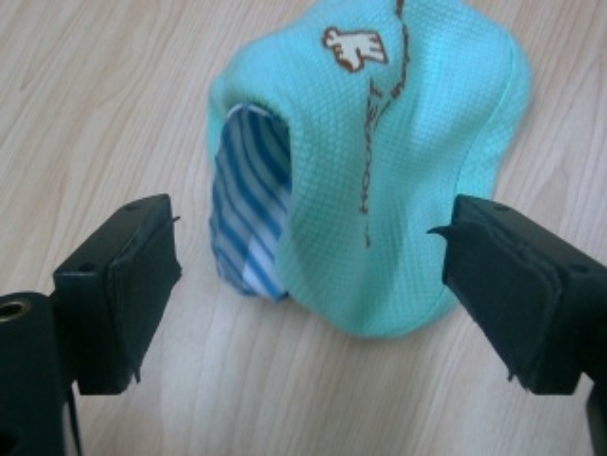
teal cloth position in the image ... (391, 162)
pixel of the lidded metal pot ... not in view
